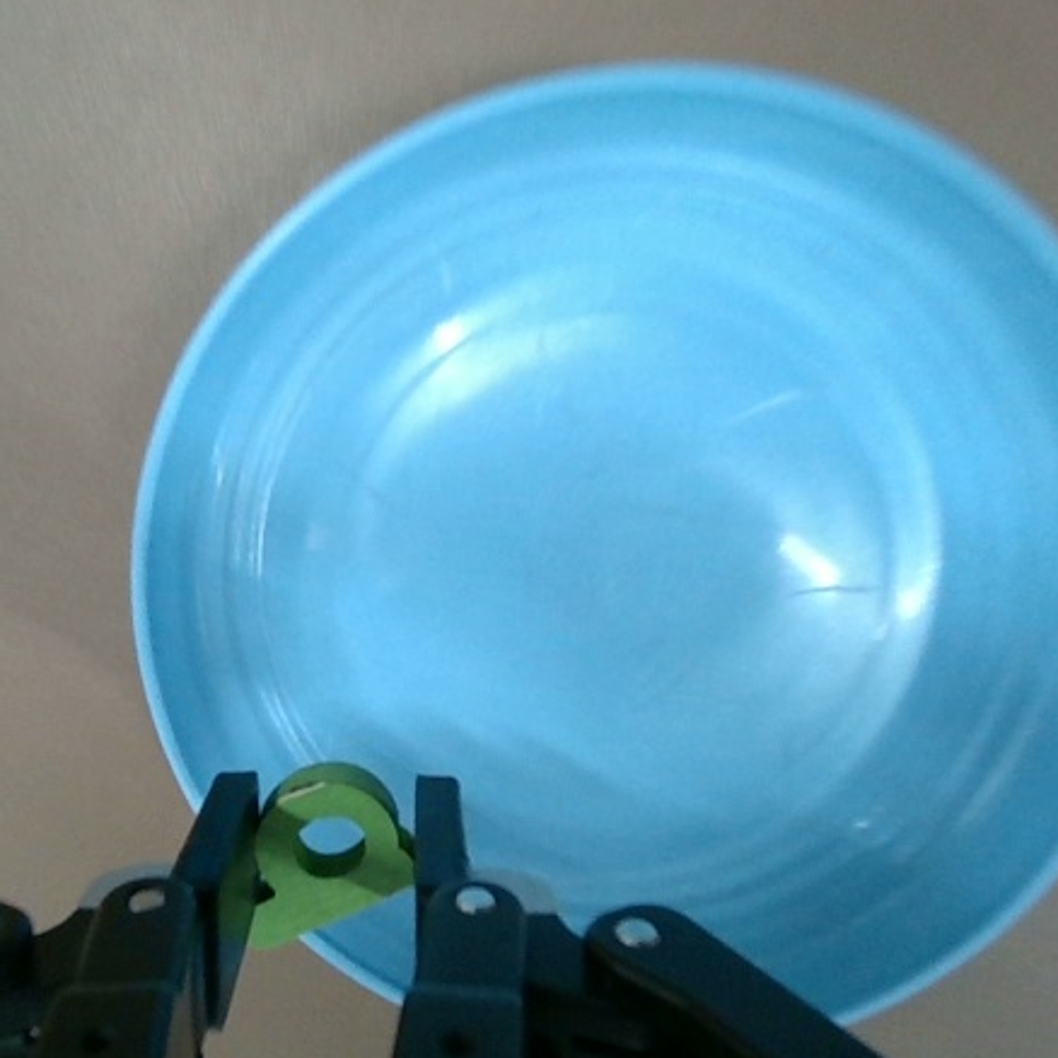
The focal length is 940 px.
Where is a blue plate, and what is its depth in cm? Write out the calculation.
Location: (655, 457)
Opposite edges: (548, 881), (816, 84)
Size in pixels = √((816 - 548)² + (881 - 84)²) = 841 px
Actual size ≈ 17.3 cm
Distance from the camera = focal length · actual size / size in pixels = 940 · 17.3 / 841 = 19.3 cm
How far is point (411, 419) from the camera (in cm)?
20.2
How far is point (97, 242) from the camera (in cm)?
20.7
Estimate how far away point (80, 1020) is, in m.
0.088
